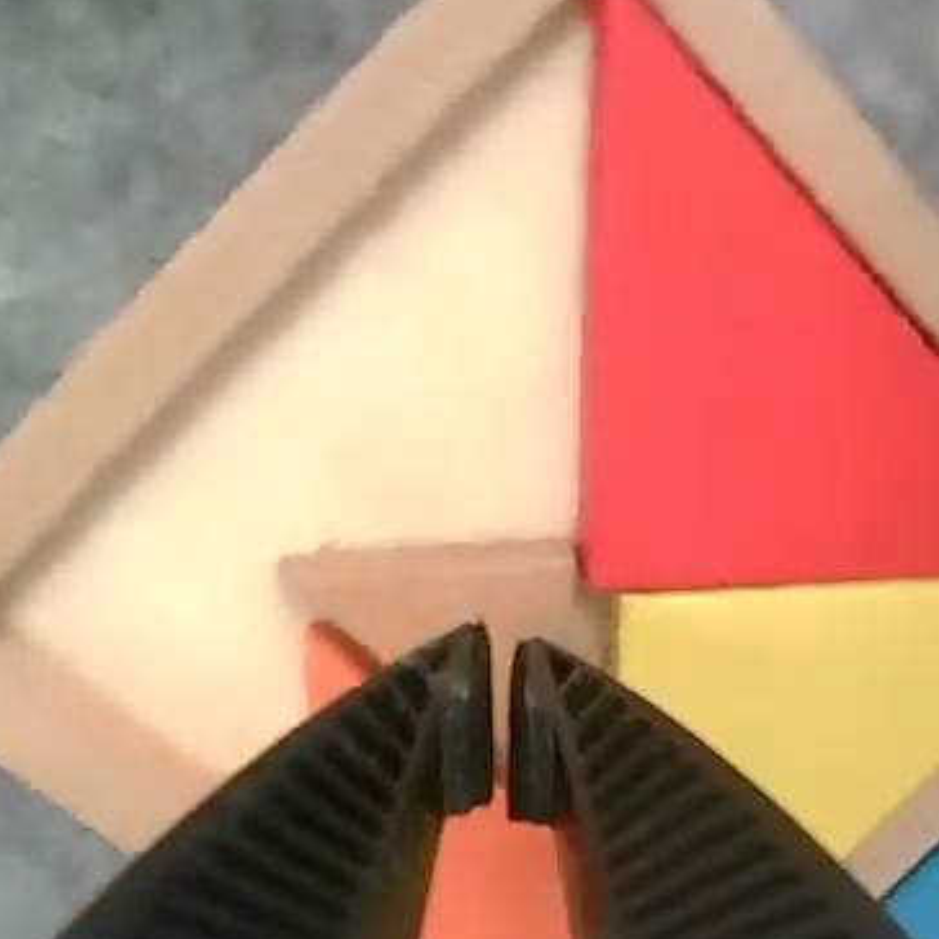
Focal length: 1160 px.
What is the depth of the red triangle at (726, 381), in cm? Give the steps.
Real size ≈ 4.3 cm
Edge pixels: (582, 505), (862, 266)
Apparent size = √((862 - 582)² + (505 - 266)²) = 368 px
Distance = focal length × real size / apparent size = 1160 × 4.3 / 368 = 13.6 cm
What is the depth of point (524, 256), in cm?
13.6
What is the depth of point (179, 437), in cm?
13.4
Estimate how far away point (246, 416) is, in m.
0.14
